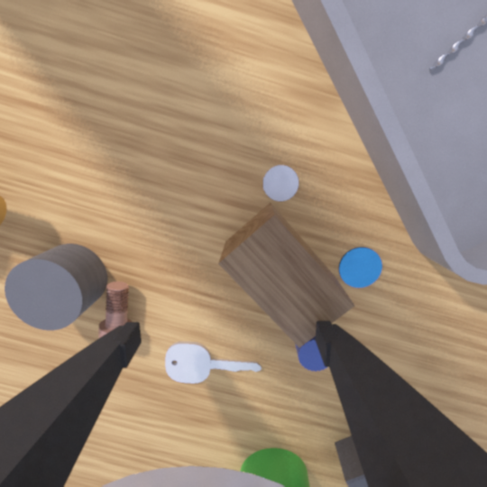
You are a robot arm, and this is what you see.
Estimate how much forward motion is left before the fingertips come level with the coin at pixel (280,183). Measure in millimetres. 38 millimetres
Estimate how much forward motion is left before the fingertips come level with the key at pixel (199,362). Measure in millimetres. 38 millimetres
Estimate how much forward motion is left before the fingertips come level with the coin at pixel (360,267). Measure in millimetres. 37 millimetres
Estimate how much forward motion is left before the fingertips come level with the bolt at pixel (114,307). Measure in millimetres. 27 millimetres
